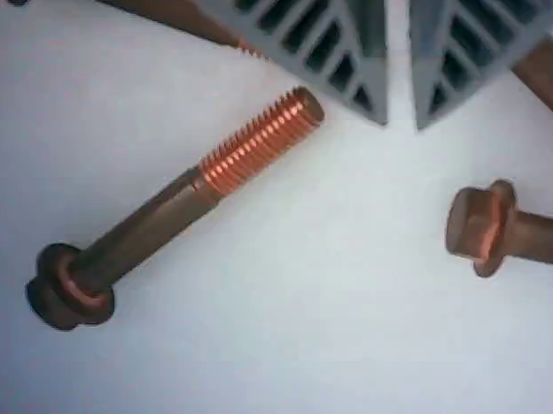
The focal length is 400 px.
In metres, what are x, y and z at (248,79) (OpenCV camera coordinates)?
(-0.015, -0.069, 0.214)

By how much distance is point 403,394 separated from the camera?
17.0 centimetres

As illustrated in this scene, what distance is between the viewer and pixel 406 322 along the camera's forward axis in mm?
180

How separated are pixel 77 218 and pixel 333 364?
0.127 m

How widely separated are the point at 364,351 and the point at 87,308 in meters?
0.116

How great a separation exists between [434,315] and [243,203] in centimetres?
10.0

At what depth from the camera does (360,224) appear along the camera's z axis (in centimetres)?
19.2

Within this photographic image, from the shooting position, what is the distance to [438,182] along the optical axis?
0.666ft

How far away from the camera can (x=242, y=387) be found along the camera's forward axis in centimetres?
16.6

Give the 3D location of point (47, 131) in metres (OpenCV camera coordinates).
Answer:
(-0.108, -0.036, 0.189)

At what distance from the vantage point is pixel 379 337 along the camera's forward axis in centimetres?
17.7

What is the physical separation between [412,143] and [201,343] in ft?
0.465

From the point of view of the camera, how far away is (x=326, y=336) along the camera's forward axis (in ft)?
0.573

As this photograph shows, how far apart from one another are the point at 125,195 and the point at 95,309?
0.167 ft

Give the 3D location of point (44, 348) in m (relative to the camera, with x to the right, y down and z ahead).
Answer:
(-0.099, 0.061, 0.172)

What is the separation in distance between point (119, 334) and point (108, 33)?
15.7 cm

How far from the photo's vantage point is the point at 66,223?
6.91 inches

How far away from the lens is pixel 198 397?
6.44 inches
